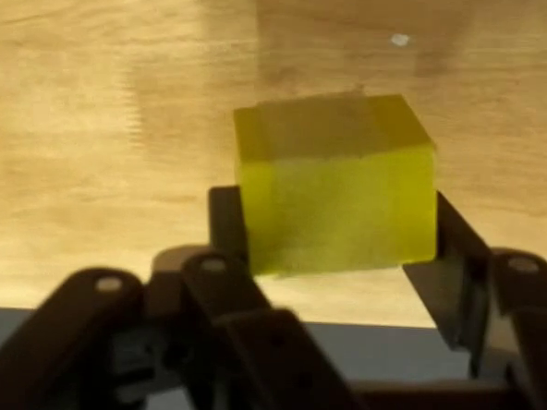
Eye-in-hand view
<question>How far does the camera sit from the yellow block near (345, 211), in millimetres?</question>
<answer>144 mm</answer>
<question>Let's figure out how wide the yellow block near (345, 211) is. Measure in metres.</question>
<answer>0.041 m</answer>
